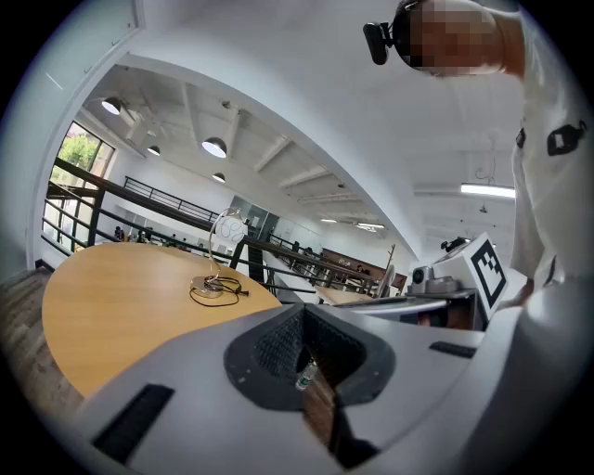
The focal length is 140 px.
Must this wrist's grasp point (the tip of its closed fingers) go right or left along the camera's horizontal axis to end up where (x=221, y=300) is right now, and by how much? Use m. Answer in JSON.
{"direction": "left", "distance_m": 0.341}

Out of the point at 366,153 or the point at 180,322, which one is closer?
the point at 180,322

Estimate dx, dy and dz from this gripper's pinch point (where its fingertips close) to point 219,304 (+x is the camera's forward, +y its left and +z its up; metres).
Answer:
(0.382, 0.330, -0.222)

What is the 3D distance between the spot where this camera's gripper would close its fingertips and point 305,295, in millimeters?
3439

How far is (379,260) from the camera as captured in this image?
502.4cm

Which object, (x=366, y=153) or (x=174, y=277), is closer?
(x=174, y=277)

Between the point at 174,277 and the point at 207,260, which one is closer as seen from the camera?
the point at 174,277

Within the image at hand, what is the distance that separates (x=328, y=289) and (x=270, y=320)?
1440mm

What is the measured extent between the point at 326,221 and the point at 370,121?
16.260ft

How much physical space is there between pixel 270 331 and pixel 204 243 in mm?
6604

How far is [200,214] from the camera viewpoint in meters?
4.668

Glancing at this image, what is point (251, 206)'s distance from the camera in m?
5.756

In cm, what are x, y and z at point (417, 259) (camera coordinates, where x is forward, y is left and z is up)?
(380.3, -392.3, -73.5)

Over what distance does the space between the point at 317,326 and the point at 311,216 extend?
6.616 metres

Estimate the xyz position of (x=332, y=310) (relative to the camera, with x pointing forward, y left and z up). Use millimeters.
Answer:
(98, -26, -56)

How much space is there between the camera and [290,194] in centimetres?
613.3

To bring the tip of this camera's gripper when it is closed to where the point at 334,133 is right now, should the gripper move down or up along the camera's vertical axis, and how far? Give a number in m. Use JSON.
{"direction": "up", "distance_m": 1.299}

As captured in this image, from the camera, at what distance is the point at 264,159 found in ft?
14.242

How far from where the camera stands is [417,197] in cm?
283.7

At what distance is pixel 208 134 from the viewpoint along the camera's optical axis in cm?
339.1

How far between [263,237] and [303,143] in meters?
5.064

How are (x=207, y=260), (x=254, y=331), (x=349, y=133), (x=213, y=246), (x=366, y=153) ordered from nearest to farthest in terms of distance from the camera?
(x=254, y=331) → (x=207, y=260) → (x=349, y=133) → (x=366, y=153) → (x=213, y=246)

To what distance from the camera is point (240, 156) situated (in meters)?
4.449

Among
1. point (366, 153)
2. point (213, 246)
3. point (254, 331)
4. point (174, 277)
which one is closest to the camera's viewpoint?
point (254, 331)

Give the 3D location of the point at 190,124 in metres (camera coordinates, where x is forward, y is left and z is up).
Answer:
(2.838, 3.195, 3.337)

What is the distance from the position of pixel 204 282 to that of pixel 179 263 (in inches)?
9.60

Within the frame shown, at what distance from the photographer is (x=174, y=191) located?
12.969 ft
